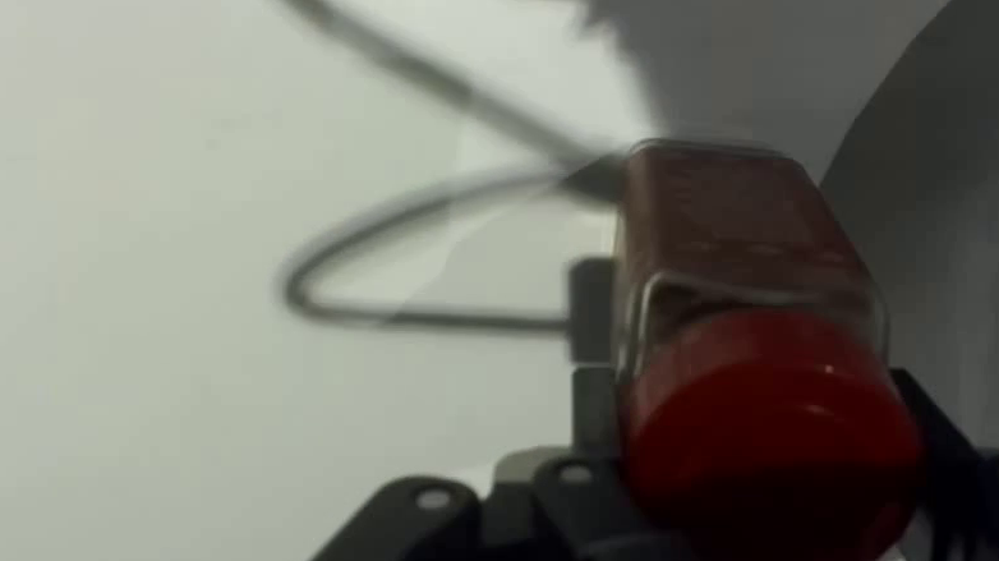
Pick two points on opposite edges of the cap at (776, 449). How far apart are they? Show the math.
True span ≈ 4.3 cm
Opposite edges: (668, 341), (881, 553)
Apparent span = √((881 − 668)² + (553 − 341)²) = 301 px
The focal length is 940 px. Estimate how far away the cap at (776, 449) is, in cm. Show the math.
Distance from the camera = focal length × true span ÷ apparent span = 940 × 4.3 ÷ 301 = 13.4 cm
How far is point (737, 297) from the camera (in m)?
0.148
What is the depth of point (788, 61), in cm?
21.4
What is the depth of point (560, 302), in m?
0.244
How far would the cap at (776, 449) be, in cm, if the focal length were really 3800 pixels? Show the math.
Distance from the camera = focal length × true span ÷ apparent span = 3800 × 4.3 ÷ 301 = 54.3 cm
